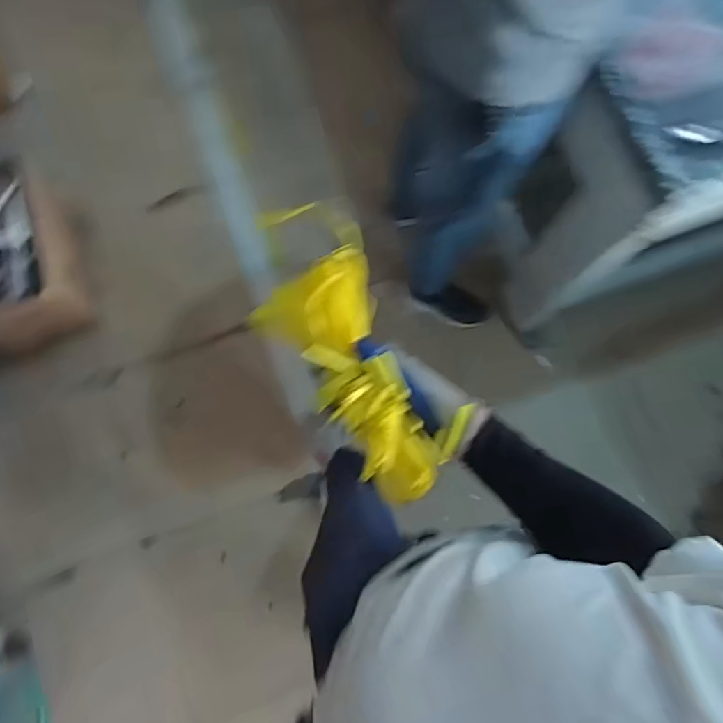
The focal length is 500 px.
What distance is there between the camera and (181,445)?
1369mm

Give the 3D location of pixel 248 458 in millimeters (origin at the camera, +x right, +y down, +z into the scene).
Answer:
(-310, 266, 1384)

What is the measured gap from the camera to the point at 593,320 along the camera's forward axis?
1.199m

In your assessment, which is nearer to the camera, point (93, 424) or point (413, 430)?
point (413, 430)

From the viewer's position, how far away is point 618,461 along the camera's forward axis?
1.190 metres

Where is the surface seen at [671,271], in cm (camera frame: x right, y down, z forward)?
(69.8, -20.3, 113.6)

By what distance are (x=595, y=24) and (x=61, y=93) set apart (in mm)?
1123

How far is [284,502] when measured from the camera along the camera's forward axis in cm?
134.2

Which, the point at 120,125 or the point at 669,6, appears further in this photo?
the point at 120,125

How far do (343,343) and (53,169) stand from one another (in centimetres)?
109.0

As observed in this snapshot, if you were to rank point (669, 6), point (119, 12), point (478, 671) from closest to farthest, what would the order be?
1. point (478, 671)
2. point (669, 6)
3. point (119, 12)

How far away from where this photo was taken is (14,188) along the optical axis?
1160 mm

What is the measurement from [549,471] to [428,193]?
924 mm

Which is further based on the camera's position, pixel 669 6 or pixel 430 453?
pixel 669 6

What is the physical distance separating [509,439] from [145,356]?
3.801 feet

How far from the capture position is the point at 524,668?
0.924ft

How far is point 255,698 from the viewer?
3.897 feet

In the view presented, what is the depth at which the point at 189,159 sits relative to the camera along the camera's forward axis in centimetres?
134.4

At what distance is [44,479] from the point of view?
121.5cm

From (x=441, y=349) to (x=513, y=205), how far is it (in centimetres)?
41.5

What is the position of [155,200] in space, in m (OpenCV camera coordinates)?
(-0.543, -0.425, 1.332)

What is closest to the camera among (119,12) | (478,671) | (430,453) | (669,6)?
(478,671)

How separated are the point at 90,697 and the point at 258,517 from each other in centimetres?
51.0
